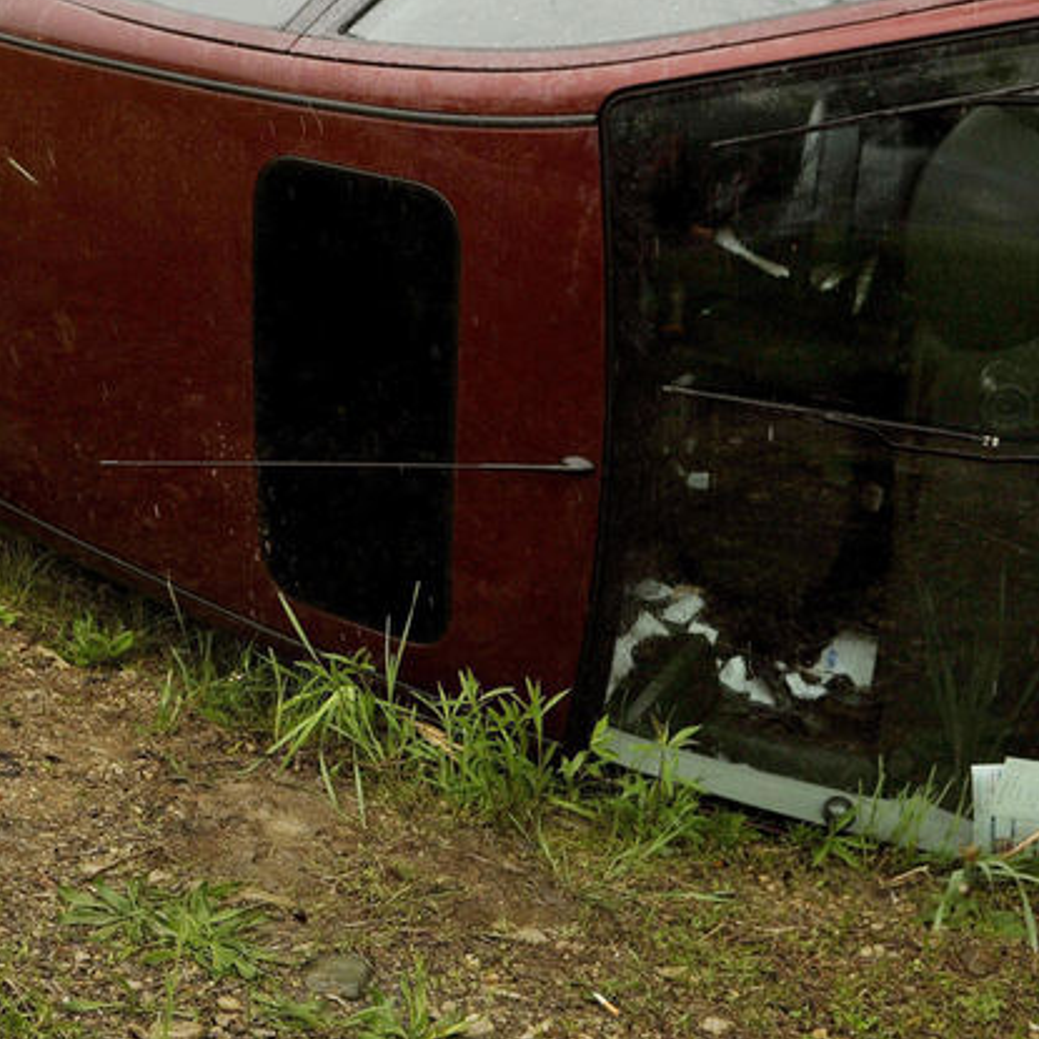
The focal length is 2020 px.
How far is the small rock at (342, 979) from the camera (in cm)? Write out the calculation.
Opposite edges: (304, 976), (372, 976)
Physical span ≈ 10.5 cm
Span in the image = 372 - 304 = 68 px
Distance from the camera = focal length * physical span / span in the image = 2020 * 10.5 / 68 = 311.9 cm
